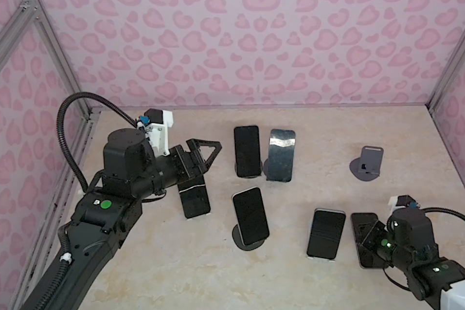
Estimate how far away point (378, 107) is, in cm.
123.7
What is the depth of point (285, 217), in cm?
97.5
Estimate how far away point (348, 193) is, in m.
1.018
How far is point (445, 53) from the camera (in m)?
1.119
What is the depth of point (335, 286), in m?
0.857
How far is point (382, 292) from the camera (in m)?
0.854
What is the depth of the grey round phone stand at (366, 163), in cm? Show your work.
Opposite edges: (363, 181), (368, 145)
Real size ≈ 10.8 cm
Size in the image = √((368 − 363)² + (181 − 145)²) = 36 px
Focal length ≈ 360 px
Distance from the camera = focal length × real size ÷ size in the image = 360 × 10.8 ÷ 36 = 108.0 cm
